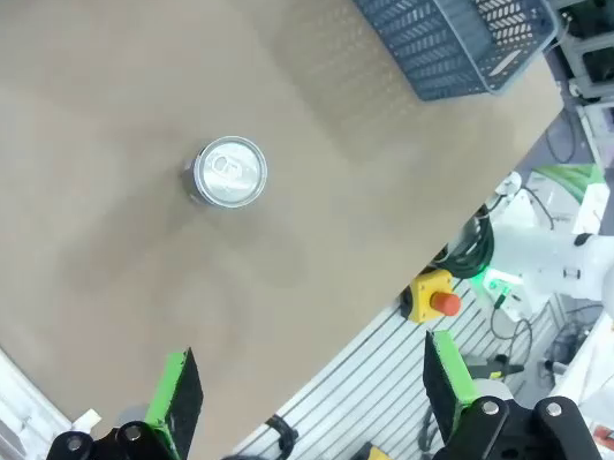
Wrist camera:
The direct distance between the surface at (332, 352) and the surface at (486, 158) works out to 11.8 inches.
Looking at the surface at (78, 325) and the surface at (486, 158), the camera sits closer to the surface at (78, 325).
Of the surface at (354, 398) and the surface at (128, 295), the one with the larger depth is the surface at (354, 398).
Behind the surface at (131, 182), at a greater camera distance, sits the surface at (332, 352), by 3.2 inches.
